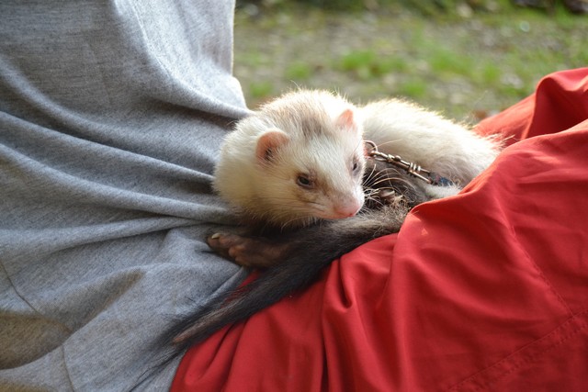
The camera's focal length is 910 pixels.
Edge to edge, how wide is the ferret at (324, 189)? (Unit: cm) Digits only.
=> 7.8
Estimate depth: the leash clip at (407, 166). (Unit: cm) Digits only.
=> 42.4
